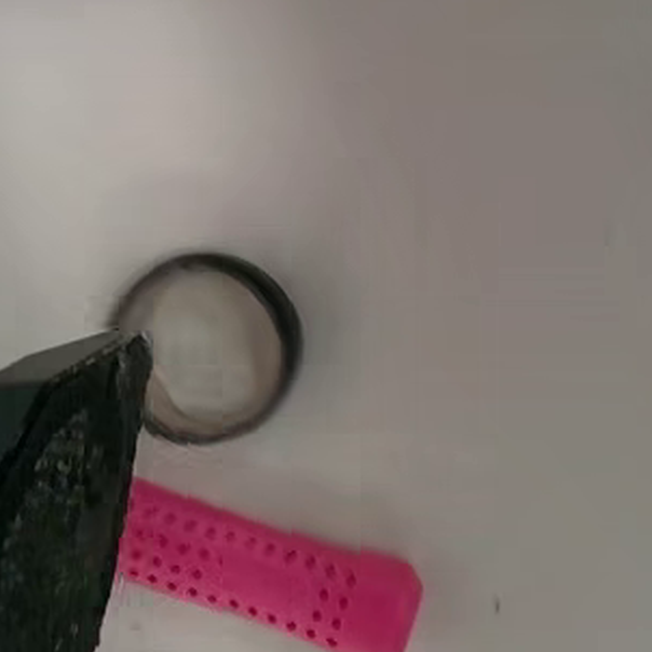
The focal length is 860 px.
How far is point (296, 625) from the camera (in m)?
0.169
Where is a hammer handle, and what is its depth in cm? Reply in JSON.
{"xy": [253, 575], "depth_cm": 17.0}
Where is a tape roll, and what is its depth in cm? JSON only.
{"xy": [219, 376], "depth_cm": 18.0}
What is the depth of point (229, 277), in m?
0.177
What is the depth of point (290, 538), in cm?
17.4
